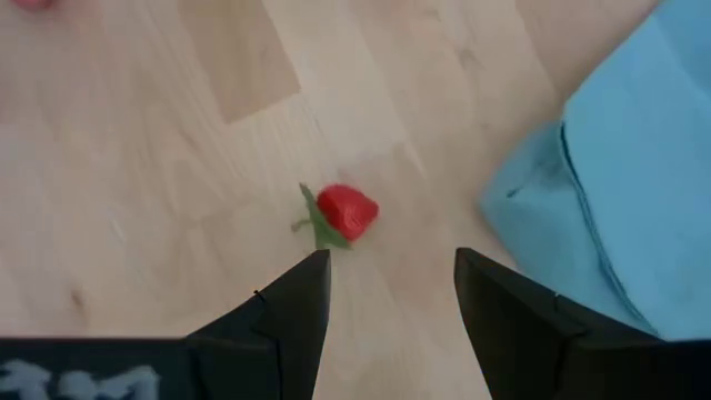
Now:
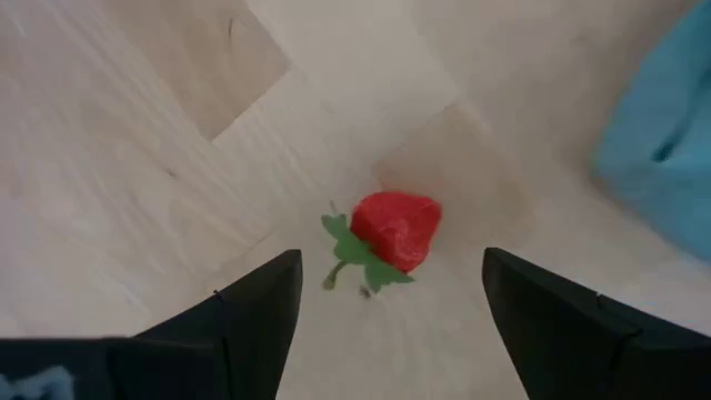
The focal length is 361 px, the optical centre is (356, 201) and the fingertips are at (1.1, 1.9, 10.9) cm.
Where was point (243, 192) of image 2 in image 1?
[241, 168]
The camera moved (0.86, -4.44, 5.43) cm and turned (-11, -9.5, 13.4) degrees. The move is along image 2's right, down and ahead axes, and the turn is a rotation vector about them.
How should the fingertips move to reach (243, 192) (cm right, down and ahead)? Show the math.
Match in image 1: (241, 168)
Lens distortion: small
With the camera's turn undone = (241, 168) rotated by (11, 9.5, -13.4) degrees = (289, 120)
Parallax in y = 120 - 192 = -72 px
Pixels from centre = 120 - 201 = -81 px
Depth = (focal length * move down - pixels from centre * move ahead) / parallax = (361 * (-4.44) - (-81) * 5.43) / (-72) = (-1602.84 - (-439.83)) / (-72) = -1163.01 / (-72) = 16.2 cm
Right of the camera = (x - centre x) * depth / focal length = (243 - 356) * 16.2 / 361 = -5.1 cm
Down from the camera = (y - centre y) * depth / focal length = (192 - 201) * 16.2 / 361 = -0.4 cm
Offset = (right, down, depth) - fingertips = (-5.1, -0.4, 16.2) - (1.1, 1.9, 10.9) = (-6.2, -2.3, 5.3) cm
Is that point where the fingertips would close? no
